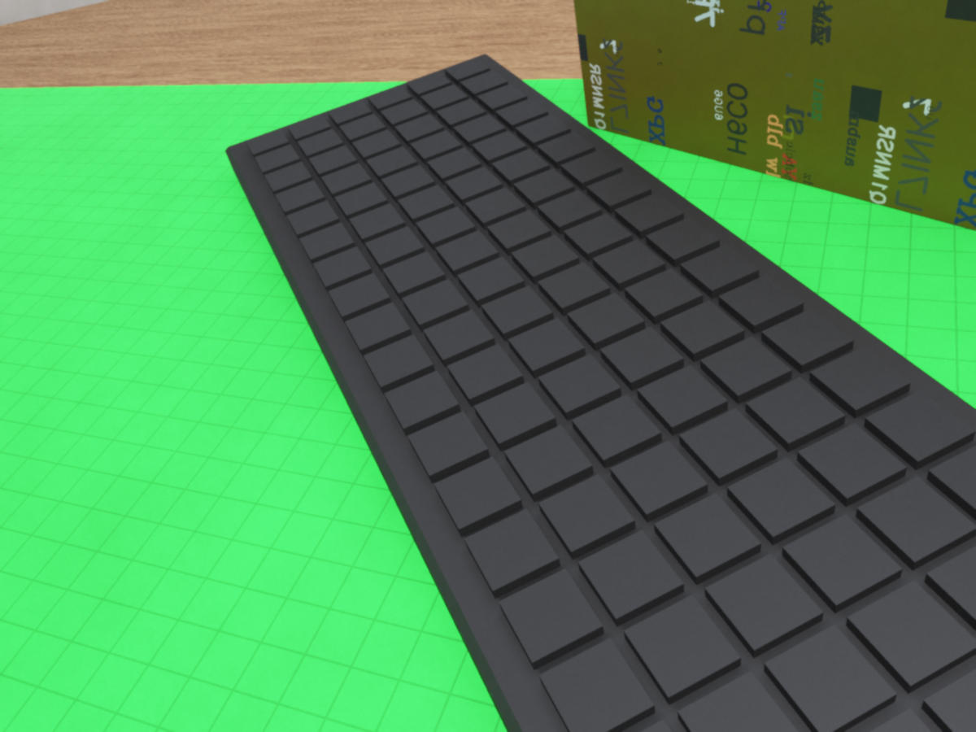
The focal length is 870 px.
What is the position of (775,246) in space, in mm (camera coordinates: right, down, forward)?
(94, -39, 282)

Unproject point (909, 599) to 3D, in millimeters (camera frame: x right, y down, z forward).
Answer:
(81, 45, 166)

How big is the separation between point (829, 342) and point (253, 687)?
0.535ft

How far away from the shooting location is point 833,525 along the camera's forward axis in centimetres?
18.1

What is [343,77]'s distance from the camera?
221.9 cm

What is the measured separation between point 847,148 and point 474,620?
0.201 metres

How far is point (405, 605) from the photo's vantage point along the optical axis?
206mm

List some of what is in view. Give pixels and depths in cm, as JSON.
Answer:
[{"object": "keyboard", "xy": [625, 426], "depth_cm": 21.3}]

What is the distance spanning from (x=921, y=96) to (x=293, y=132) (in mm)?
243

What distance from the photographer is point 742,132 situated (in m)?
0.310

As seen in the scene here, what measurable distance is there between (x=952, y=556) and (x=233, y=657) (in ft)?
0.522

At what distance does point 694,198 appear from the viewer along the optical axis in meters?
0.311

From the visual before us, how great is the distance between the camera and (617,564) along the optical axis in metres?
0.184

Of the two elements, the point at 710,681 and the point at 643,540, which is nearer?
the point at 710,681

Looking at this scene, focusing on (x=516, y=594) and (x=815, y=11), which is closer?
(x=516, y=594)

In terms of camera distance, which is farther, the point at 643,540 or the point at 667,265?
the point at 667,265

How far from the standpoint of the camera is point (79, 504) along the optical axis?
0.826 feet

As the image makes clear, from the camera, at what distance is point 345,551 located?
0.727 ft
